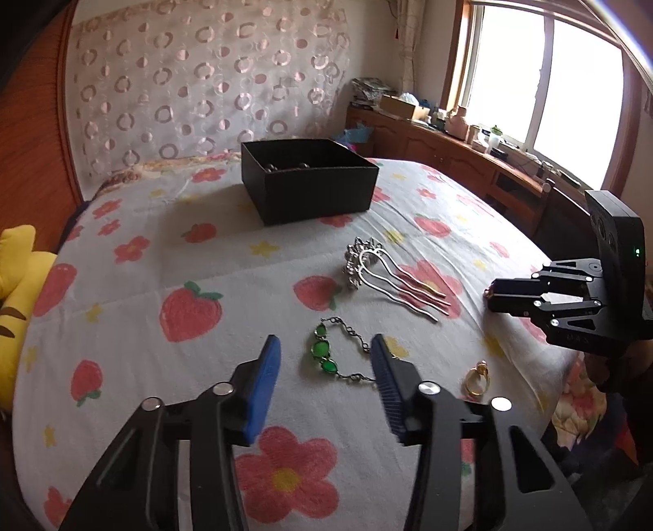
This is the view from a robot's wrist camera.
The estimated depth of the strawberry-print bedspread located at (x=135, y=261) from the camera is 0.186 m.
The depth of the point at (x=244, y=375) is 0.082 m.
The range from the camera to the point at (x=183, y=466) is 0.086 m.
